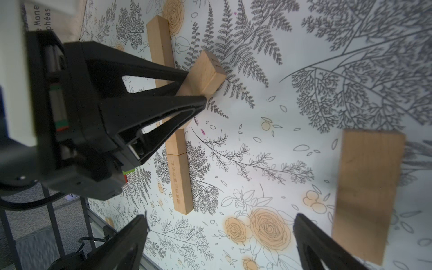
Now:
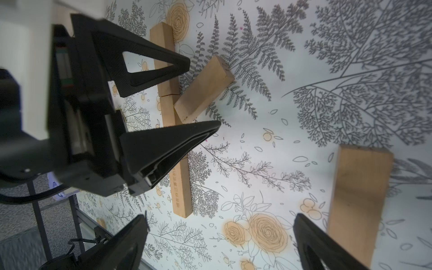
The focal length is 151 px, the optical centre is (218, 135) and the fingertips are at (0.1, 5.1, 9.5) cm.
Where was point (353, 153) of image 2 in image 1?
[358, 137]
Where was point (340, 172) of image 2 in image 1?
[344, 160]
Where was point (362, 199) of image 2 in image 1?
[371, 188]
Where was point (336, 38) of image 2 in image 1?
[336, 12]
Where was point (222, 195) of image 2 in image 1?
[222, 190]
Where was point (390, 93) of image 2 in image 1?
[400, 67]
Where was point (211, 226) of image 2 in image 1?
[212, 222]
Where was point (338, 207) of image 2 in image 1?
[343, 199]
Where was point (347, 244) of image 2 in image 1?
[353, 241]
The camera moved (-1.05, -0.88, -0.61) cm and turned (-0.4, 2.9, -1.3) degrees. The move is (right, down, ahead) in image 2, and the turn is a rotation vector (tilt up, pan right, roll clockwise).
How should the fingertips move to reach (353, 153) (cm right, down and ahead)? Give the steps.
Match in image 1: (358, 137)
Lens distortion: small, but non-square pixels can throw off triangulation
Depth ~ 9.8 cm
Right of the camera ~ 8.8 cm
Down from the camera ~ 1.0 cm
From the fingertips = (right, down, depth) - fingertips = (8.8, 1.0, 9.8) - (0.1, 5.1, 9.5) = (8.7, -4.1, 0.3) cm
Between the fingers? no
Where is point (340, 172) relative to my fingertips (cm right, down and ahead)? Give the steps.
Match in image 1: (344, 160)
Lens distortion: small
With the camera's turn undone = (344, 160) rotated by (0.4, -2.9, 1.3) degrees = (331, 161)
Shift in y = 161 - 172 = -11 px
Pixels from centre = 161 - 135 = 26 px
Depth = (focal length * move down - pixels from centre * move ahead) / shift = (151 * (-0.88) - 26 * (-0.61)) / (-11) = (-132.88 - (-15.86)) / (-11) = -117.02 / (-11) = 10.6 cm
Right of the camera ~ 8.6 cm
Down from the camera ~ 2.4 cm
From the fingertips = (right, down, depth) - fingertips = (8.6, 2.4, 10.6) - (0.1, 5.1, 9.5) = (8.5, -2.7, 1.1) cm
Between the fingers? no
